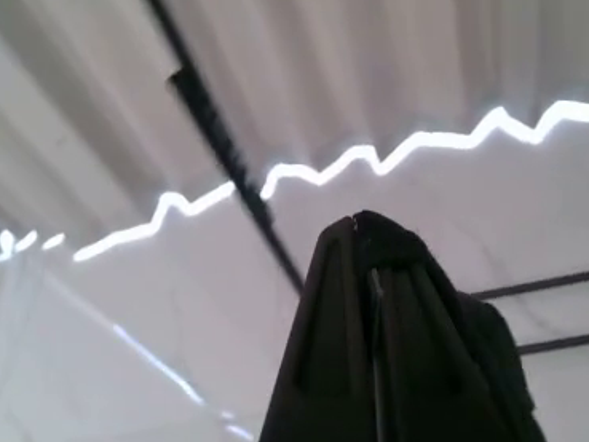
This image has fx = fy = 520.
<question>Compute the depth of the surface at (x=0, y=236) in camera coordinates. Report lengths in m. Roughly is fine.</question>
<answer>1.7</answer>
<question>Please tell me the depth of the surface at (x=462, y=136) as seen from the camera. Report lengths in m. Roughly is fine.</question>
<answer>1.4</answer>
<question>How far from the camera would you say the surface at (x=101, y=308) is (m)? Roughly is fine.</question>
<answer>1.4</answer>
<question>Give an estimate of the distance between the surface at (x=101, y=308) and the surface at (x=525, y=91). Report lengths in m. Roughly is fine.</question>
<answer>1.3</answer>
